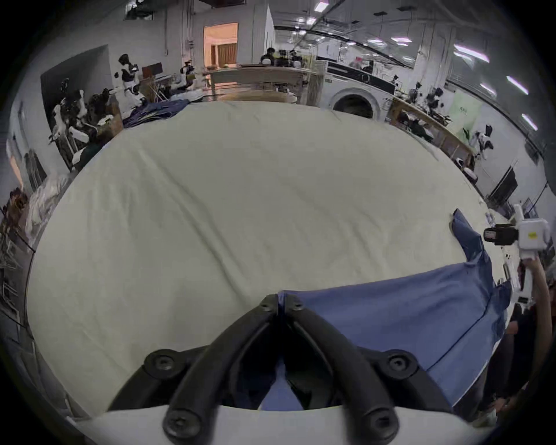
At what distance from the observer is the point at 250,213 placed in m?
0.229

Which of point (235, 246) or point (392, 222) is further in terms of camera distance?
point (392, 222)

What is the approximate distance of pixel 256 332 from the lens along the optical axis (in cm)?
7.8

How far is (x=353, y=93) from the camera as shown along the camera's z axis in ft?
2.872

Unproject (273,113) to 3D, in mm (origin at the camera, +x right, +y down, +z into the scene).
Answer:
(-16, -401, 518)

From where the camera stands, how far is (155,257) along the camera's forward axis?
0.565 ft

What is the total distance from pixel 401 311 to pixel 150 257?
32.0cm

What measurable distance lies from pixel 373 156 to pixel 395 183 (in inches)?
4.39

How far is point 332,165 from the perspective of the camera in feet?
1.066

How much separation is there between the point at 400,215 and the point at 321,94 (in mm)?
1122

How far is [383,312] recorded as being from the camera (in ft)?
0.463

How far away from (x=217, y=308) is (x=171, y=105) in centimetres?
84.1

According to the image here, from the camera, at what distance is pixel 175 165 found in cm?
28.2

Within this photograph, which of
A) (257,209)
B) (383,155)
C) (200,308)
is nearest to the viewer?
(200,308)

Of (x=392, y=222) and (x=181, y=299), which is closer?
(x=181, y=299)

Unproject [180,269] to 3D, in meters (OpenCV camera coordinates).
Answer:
(-0.116, 0.055, 0.170)

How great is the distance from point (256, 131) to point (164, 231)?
13.58 inches

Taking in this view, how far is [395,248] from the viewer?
0.213m

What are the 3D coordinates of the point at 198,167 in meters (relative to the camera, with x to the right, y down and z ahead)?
(-0.152, -0.106, 0.282)

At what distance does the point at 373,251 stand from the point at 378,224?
0.055m

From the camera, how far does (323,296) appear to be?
0.497 feet

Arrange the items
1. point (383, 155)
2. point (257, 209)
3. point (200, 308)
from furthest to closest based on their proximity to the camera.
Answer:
point (383, 155)
point (257, 209)
point (200, 308)
